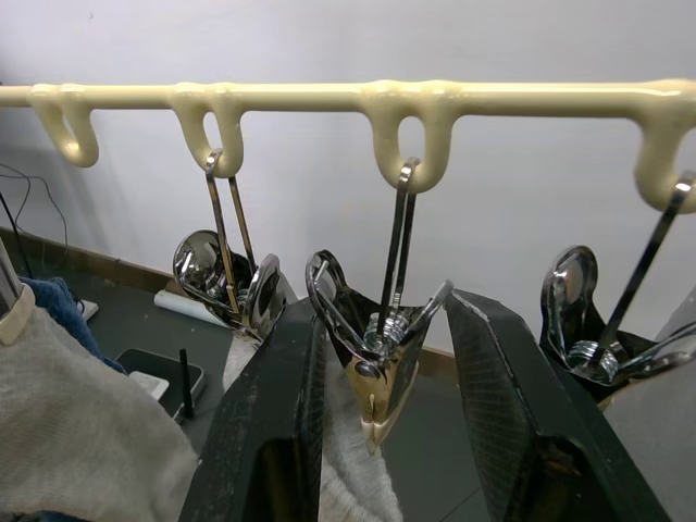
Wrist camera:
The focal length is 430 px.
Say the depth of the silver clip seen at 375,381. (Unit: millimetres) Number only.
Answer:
105
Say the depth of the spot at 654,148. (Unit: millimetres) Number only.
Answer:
88
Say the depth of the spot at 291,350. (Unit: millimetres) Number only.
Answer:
75
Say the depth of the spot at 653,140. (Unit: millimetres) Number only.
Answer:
86
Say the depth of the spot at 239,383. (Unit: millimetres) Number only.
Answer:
71
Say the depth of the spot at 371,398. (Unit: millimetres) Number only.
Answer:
112
